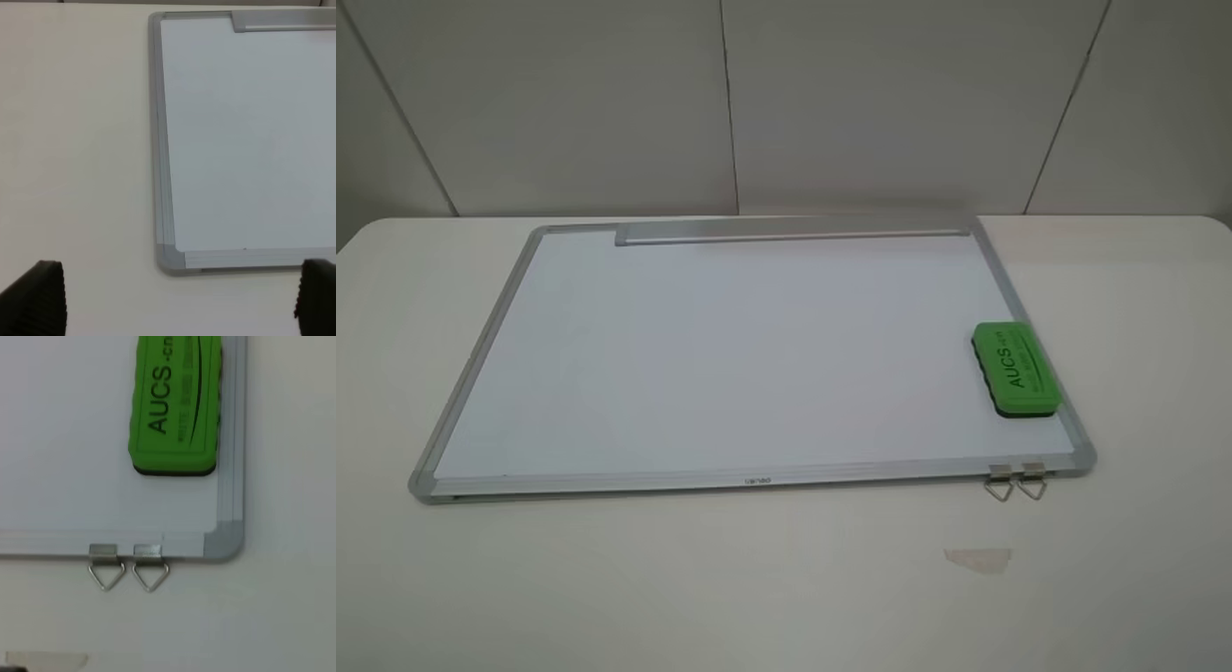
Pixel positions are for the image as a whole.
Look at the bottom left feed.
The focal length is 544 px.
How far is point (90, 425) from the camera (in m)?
0.393
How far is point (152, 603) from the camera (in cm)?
35.7
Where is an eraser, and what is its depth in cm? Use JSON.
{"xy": [175, 403], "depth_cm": 37.2}
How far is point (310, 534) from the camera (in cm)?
36.9
